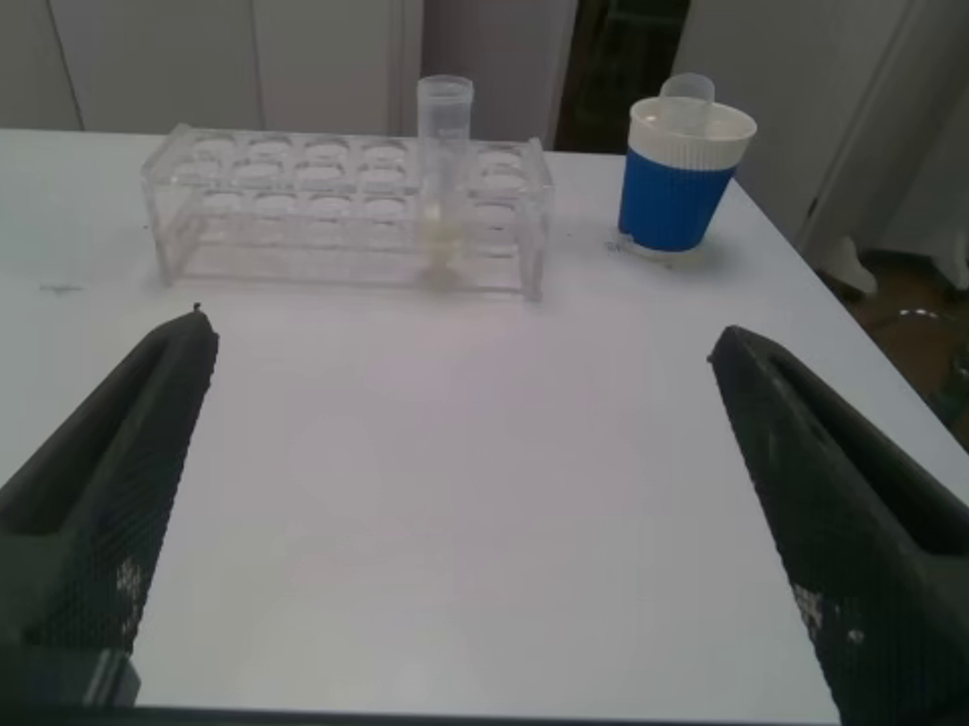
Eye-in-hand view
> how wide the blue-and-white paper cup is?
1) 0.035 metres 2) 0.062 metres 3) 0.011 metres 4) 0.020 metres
2) 0.062 metres
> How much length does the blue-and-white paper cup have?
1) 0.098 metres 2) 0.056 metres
1) 0.098 metres
